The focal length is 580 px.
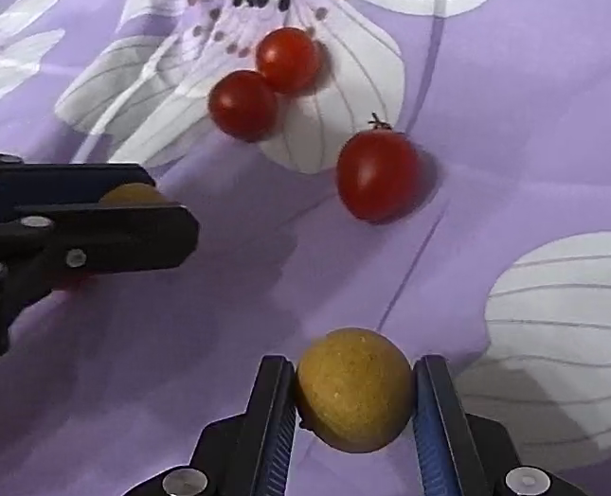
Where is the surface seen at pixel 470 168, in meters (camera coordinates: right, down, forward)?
(0.055, -0.027, 0.190)

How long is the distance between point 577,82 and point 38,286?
17.7cm

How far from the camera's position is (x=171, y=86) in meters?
0.272

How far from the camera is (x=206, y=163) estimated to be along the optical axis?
238mm

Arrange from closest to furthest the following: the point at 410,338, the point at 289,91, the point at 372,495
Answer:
the point at 372,495, the point at 410,338, the point at 289,91

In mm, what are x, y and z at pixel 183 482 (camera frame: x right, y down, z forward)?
(-18, 35, 80)

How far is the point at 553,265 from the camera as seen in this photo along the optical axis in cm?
15.8

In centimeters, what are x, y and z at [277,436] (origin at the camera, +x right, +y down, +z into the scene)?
(-0.5, 3.2, 9.6)

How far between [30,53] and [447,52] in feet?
0.968

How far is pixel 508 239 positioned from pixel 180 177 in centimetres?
13.5

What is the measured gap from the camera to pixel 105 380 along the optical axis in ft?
0.625

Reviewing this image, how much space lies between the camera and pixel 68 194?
165mm

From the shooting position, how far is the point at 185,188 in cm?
23.3

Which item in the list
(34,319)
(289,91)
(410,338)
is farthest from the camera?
(289,91)

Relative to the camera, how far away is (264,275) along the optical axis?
195 mm

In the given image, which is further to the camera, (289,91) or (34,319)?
(289,91)

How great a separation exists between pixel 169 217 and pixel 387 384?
0.076 m

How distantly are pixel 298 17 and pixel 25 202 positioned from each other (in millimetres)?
154

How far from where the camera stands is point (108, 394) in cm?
18.7

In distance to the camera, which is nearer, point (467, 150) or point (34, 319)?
point (467, 150)

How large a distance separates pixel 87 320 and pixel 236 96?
10.4cm

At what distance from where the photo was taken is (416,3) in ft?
0.726
